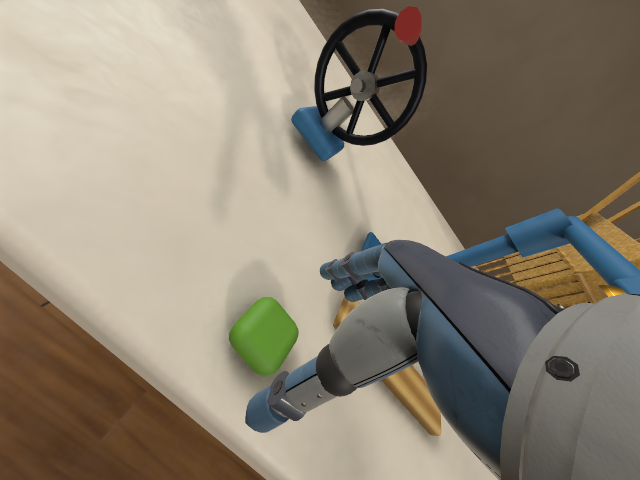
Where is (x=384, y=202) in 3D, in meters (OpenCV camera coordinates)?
(0.162, -0.094, 0.569)

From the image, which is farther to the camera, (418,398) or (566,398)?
(418,398)

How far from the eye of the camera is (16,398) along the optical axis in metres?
0.53

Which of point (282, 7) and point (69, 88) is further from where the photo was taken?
point (282, 7)

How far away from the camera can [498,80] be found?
1.44 metres

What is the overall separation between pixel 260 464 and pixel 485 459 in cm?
18.8

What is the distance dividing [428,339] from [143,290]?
0.588ft

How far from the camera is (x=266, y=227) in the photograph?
0.26 m

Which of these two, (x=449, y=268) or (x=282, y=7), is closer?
(x=449, y=268)

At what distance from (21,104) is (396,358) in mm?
272

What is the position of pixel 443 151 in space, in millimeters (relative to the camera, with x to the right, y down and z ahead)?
(950, -680, 1744)

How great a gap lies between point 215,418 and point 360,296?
5.27 inches

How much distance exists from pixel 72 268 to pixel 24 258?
21mm

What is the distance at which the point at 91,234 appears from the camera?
0.493 ft

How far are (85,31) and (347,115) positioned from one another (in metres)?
0.30

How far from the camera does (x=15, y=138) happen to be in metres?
0.14

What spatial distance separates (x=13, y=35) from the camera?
0.17 metres

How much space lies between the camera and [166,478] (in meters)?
0.64

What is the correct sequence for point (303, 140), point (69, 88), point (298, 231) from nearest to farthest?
1. point (69, 88)
2. point (298, 231)
3. point (303, 140)

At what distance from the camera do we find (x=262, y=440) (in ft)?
0.56

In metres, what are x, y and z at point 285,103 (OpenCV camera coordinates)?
(-0.064, -0.253, 0.420)

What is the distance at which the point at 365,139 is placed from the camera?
1.209ft

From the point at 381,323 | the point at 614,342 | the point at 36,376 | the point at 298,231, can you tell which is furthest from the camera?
the point at 36,376
